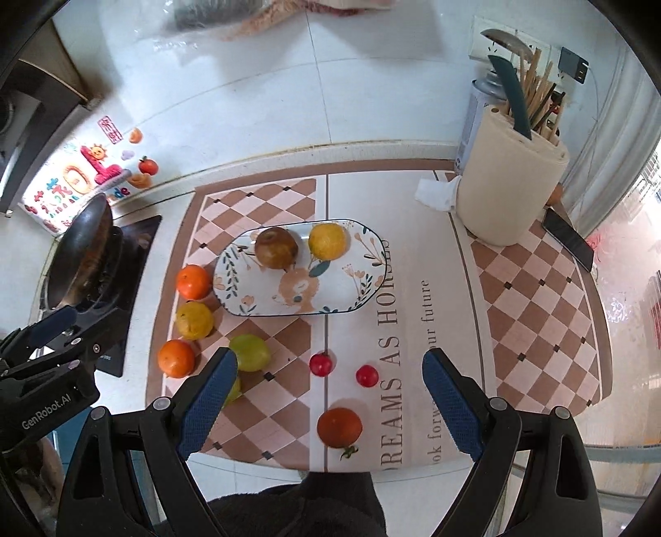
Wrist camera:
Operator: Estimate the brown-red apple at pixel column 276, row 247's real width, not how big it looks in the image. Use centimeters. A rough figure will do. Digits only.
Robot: 7
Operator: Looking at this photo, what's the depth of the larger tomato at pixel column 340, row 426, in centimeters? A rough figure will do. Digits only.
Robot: 26
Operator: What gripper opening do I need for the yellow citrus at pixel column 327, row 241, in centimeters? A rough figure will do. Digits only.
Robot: 6
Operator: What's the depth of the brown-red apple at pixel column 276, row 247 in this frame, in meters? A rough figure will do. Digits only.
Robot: 0.36
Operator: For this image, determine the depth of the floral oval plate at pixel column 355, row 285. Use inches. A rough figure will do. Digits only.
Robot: 15
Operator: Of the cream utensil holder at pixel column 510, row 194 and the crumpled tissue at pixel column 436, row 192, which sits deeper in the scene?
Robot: crumpled tissue
